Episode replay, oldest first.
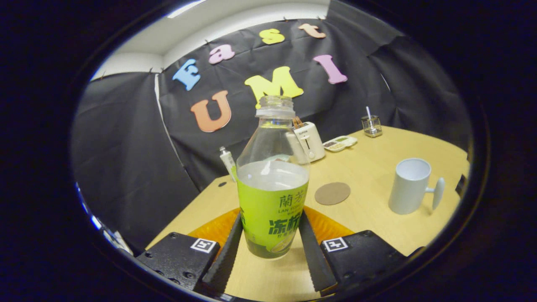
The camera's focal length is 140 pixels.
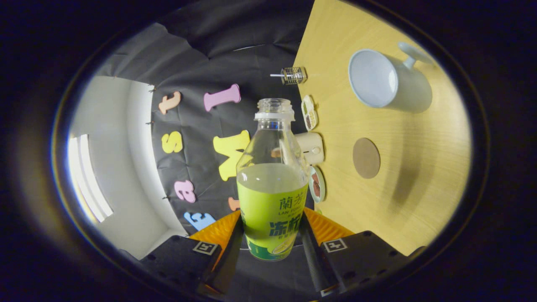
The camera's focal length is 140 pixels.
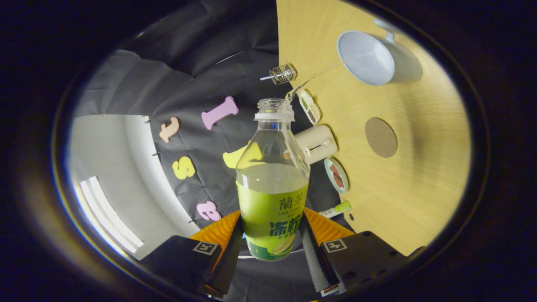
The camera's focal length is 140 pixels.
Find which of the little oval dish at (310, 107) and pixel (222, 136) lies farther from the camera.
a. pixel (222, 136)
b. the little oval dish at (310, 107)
a

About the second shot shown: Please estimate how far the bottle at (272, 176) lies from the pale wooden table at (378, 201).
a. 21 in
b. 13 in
b

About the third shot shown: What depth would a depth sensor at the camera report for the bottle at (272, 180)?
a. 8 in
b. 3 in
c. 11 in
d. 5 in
b

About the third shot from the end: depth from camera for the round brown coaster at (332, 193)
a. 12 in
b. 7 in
a

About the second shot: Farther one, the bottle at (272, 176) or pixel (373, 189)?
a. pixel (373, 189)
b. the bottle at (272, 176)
a

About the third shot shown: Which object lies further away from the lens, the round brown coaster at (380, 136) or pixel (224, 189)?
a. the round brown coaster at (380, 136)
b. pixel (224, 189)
b

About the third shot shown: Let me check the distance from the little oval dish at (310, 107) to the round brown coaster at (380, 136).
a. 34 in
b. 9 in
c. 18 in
c

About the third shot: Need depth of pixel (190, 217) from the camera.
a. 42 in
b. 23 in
a

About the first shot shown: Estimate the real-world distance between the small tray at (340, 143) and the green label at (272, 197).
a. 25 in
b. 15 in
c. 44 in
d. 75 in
a

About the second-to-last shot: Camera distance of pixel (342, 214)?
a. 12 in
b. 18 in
b

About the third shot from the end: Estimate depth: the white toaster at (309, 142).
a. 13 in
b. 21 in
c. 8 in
b

